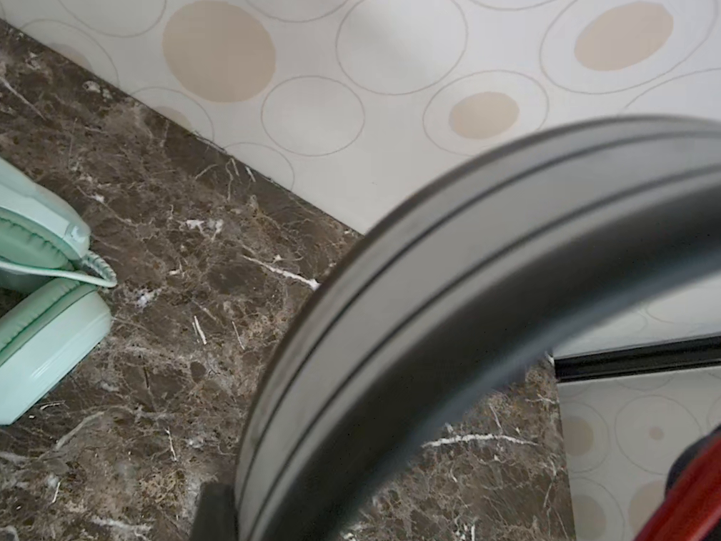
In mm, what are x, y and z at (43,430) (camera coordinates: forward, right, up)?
(316, -231, -111)

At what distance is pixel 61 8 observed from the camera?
0.362m

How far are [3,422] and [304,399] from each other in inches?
11.16

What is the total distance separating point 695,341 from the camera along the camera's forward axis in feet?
2.698

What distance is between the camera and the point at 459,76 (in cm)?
43.7

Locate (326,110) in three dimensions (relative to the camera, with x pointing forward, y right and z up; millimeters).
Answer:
(472, -35, 148)

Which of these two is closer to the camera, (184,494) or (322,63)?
(184,494)

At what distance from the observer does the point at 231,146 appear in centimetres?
50.8

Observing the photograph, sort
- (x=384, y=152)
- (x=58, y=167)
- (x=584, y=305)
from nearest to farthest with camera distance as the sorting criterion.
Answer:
(x=584, y=305) → (x=58, y=167) → (x=384, y=152)

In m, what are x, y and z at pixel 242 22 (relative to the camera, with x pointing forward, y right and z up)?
(0.386, -0.100, 0.197)

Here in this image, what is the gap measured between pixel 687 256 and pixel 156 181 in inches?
17.68

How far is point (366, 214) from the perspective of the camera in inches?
24.22

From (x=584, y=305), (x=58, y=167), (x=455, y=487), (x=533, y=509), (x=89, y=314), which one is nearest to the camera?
(x=584, y=305)

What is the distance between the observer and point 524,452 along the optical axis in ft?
2.469

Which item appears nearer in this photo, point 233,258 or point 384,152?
point 233,258

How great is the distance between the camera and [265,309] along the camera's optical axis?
49.2 cm

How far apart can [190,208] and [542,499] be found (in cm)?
60.8

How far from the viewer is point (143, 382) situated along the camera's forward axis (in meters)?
0.380

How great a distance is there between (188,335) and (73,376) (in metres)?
0.107

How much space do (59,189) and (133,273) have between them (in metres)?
0.094

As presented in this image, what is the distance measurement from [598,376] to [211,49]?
30.75 inches

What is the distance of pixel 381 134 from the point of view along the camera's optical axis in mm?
501

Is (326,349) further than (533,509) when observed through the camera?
No
